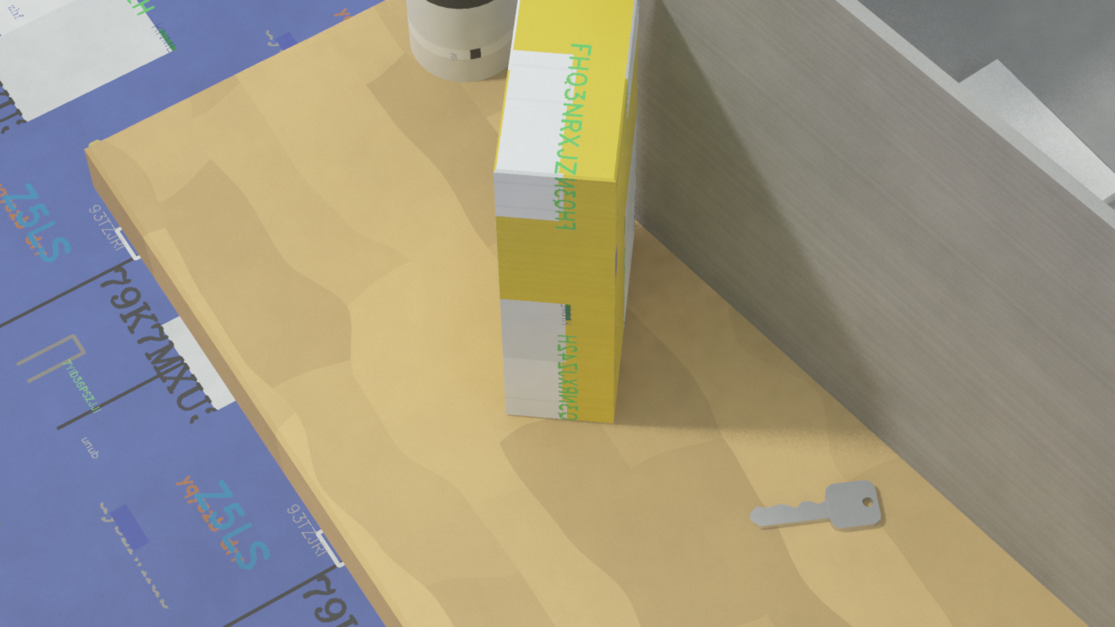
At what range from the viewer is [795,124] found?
3.263ft

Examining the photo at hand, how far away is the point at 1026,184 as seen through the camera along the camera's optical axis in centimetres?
90.0

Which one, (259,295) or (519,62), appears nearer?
(519,62)

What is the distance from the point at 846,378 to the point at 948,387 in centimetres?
6.7

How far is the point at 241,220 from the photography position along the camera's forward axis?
1147mm

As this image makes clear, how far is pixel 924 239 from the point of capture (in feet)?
3.190

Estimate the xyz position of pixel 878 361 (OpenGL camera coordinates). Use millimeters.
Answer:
(115, -17, -1054)

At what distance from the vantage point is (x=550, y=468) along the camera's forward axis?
1.087 meters

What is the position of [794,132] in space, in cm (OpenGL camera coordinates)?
(8.0, 6.1, -99.8)

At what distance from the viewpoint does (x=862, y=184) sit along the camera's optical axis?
3.224ft

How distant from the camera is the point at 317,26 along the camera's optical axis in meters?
2.037

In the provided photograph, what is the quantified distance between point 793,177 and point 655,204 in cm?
11.2

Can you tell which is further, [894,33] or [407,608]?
[407,608]

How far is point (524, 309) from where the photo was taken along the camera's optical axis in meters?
1.035

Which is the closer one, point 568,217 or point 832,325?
point 568,217

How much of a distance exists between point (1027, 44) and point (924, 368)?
0.688 feet

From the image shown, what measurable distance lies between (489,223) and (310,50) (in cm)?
11.2

